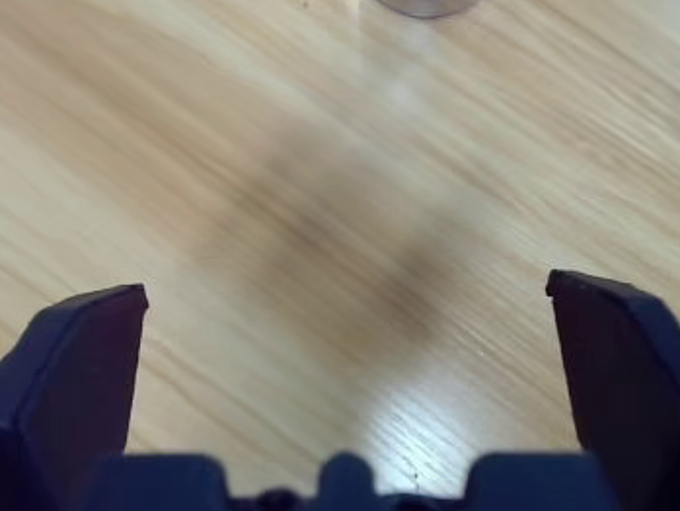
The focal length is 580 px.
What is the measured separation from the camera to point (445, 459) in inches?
9.42

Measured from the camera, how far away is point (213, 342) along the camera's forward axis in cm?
24.8

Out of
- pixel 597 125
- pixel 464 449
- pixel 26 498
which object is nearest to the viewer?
pixel 26 498

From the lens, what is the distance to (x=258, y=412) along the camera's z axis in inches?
9.59

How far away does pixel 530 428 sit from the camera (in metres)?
0.240

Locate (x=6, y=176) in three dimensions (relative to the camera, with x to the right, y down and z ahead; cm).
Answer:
(-14.7, -3.4, 26.1)

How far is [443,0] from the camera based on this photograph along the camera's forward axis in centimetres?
25.7

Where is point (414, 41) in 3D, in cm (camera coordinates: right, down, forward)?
(3.3, -9.4, 26.7)

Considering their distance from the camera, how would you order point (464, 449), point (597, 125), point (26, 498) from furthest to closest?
point (597, 125) > point (464, 449) > point (26, 498)

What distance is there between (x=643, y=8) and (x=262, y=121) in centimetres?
17.7

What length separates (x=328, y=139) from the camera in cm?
26.1

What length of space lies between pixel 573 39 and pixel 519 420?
169 mm

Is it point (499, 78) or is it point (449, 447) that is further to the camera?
point (499, 78)

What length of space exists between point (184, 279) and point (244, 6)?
0.125 m

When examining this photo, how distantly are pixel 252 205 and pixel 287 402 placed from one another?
3.43 inches

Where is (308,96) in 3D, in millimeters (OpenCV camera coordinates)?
(-14, -70, 264)

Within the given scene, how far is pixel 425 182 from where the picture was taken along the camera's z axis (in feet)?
0.845

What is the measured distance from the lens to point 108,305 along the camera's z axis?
3.99 inches

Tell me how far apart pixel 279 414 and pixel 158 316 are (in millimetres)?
67

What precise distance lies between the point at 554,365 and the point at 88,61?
0.244 meters

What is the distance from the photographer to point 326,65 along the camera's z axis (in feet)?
0.874

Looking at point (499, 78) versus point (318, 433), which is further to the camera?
point (499, 78)

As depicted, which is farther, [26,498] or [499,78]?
[499,78]
